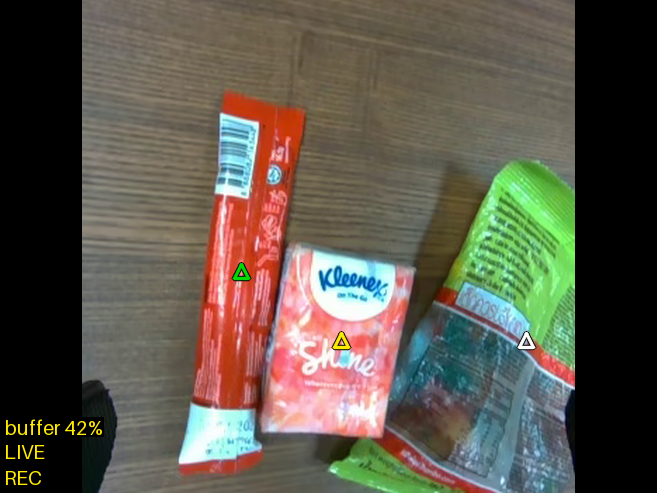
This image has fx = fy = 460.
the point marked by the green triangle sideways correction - Left: 40 mm.
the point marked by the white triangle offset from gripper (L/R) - Right: 91 mm.
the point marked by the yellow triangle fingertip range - 86 mm.
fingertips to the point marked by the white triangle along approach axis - 109 mm.
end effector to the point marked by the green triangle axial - 88 mm.
